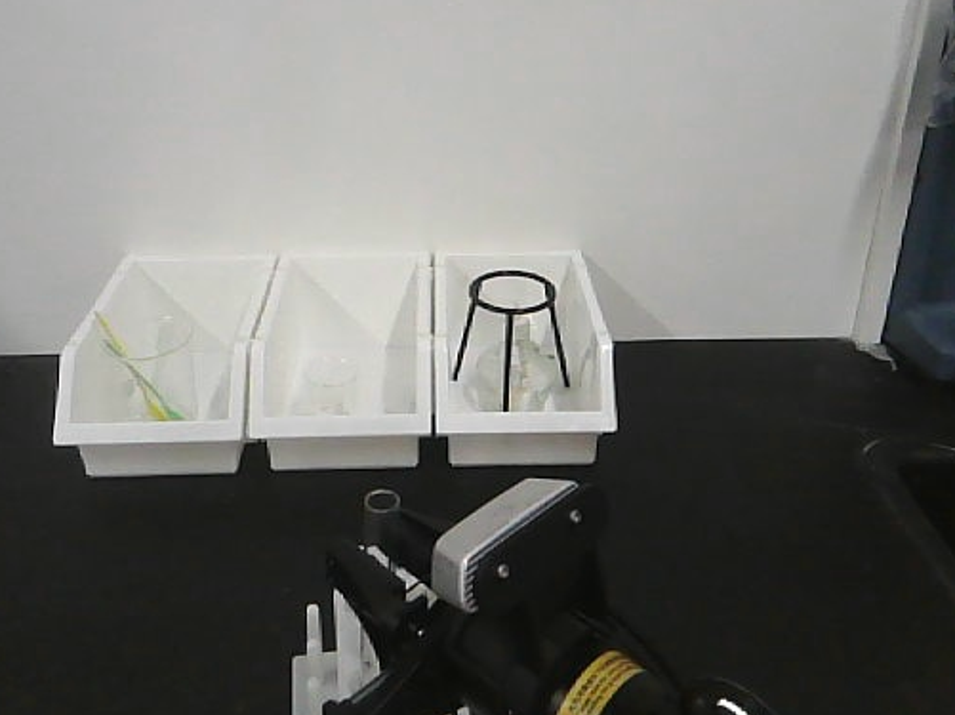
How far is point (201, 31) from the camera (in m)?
0.881
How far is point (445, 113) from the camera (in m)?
0.921
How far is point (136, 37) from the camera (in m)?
0.883
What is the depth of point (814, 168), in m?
0.963
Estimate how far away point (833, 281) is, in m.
1.020
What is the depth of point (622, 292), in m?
1.005
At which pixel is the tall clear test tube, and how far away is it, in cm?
(384, 517), 47.2 cm
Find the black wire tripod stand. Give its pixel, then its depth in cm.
(548, 304), 98.8 cm
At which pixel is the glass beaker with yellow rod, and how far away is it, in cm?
(159, 351), 98.5 cm
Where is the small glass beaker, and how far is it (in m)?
(332, 380), 0.942 m
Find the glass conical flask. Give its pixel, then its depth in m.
(532, 382), 0.910 m
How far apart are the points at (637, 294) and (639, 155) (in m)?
0.155
